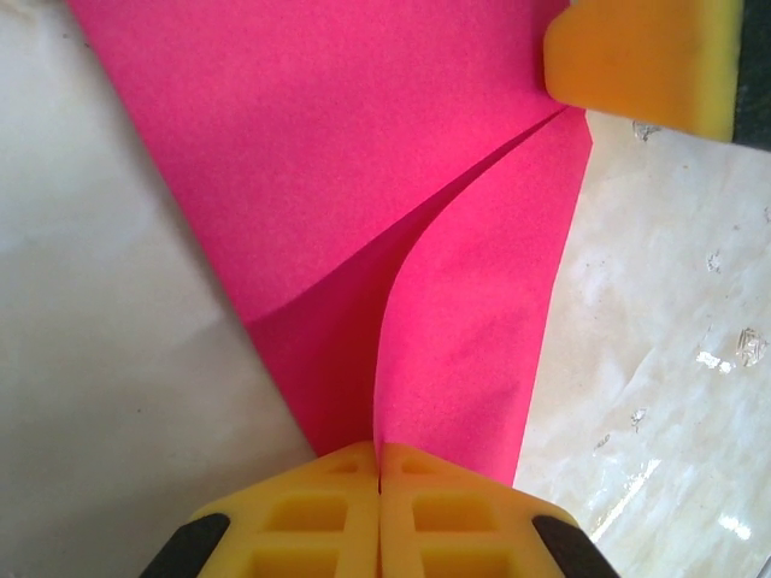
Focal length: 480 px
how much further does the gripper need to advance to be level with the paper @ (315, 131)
1.4 cm
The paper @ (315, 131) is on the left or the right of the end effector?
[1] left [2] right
1
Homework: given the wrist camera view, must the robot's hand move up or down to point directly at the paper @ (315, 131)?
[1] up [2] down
1
